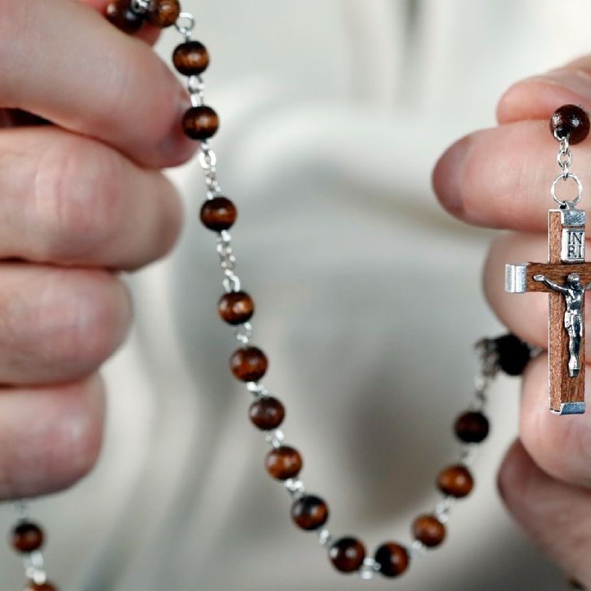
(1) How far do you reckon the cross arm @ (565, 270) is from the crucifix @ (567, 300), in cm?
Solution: 0.6 centimetres.
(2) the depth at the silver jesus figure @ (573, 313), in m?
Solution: 0.264 metres.
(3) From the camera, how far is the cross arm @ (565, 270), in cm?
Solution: 26.0 centimetres.
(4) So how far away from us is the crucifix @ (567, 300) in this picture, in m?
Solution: 0.262 metres.
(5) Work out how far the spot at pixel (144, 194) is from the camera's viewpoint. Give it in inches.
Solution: 11.4 inches.
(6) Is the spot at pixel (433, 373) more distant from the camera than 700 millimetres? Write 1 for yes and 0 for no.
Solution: 0
